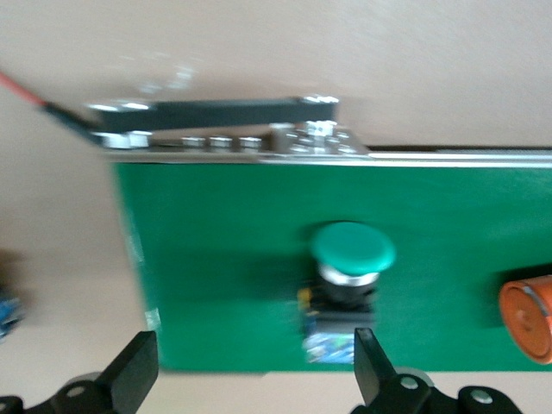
Q: lateral offset of the green-capped button near 348,260 from the end effector's fingertips. In inches, please. Use signs: + is right. Answer: 1.8
How far do you have to raise or lower the gripper, in its own frame, to point straight at the belt near 224,113? In inches, please. Positive means up. Answer: 4.4
By how much should the gripper move forward to bring its tips level with the belt near 224,113? In inches, please. Answer: 0.6
Is the belt near 224,113 positioned to the left or right of the gripper in this frame? Answer: left
